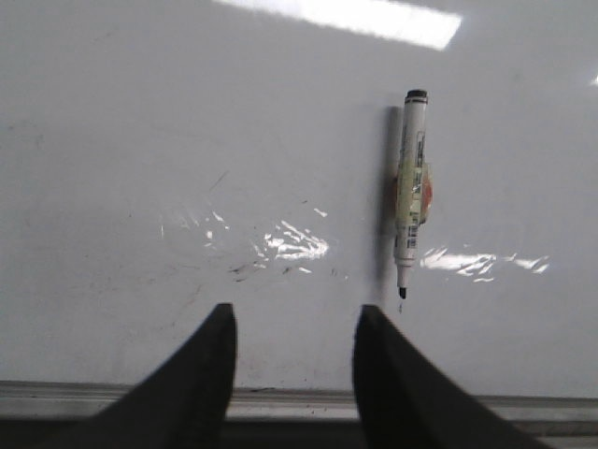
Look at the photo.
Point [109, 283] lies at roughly 10.2 inches from the camera.
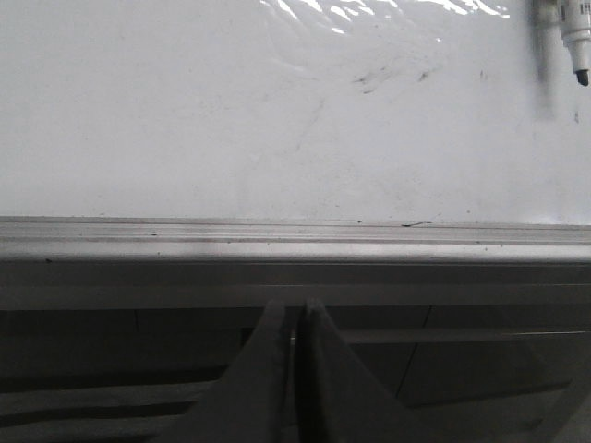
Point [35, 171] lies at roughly 7.8 inches from the camera.
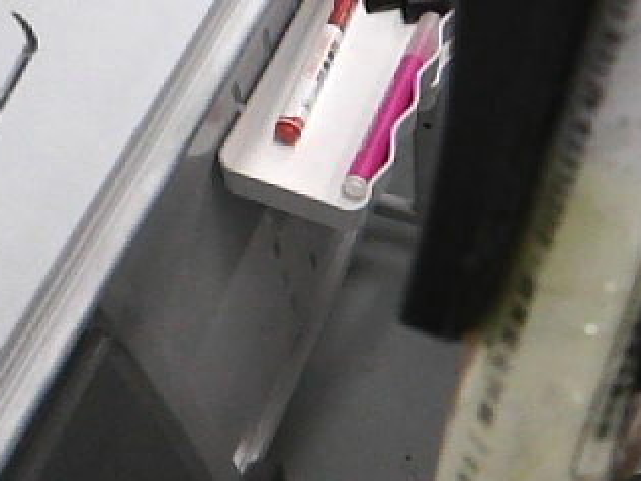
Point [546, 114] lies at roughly 3.2 inches from the camera.
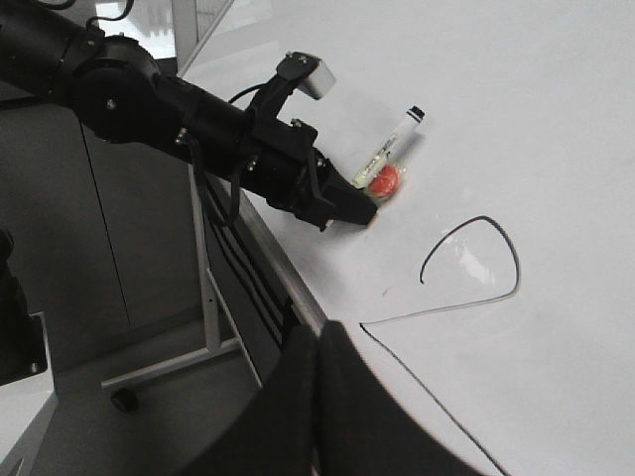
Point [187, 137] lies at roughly 13.4 inches from the camera.
